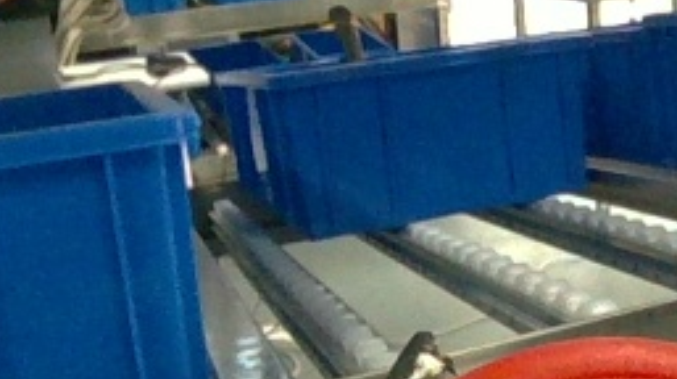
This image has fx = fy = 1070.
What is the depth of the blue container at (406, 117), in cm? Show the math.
True size ≈ 16.7 cm
Endpoints: (400, 57), (417, 219)
Size in the image = √((417 − 400)² + (219 − 57)²) = 163 px
Depth = focal length × true size / size in the image = 1070 × 16.7 / 163 = 109.6 cm
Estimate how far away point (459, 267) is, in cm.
95.5
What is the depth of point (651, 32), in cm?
111.6
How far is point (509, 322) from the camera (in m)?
0.814
